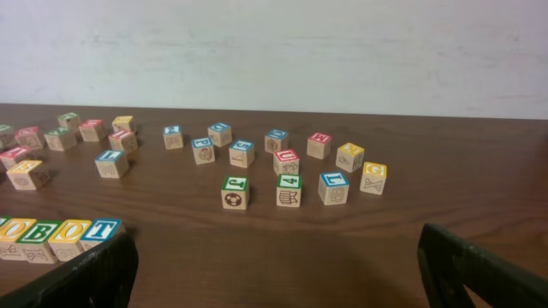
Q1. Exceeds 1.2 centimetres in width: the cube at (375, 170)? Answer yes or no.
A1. yes

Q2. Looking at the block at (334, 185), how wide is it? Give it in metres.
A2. Somewhere near 0.038 metres.

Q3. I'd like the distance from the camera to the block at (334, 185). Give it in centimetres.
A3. Roughly 34.7 centimetres.

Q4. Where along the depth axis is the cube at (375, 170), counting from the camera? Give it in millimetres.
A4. Depth: 376 millimetres.

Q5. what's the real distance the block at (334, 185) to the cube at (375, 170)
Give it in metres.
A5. Straight line: 0.071 metres.

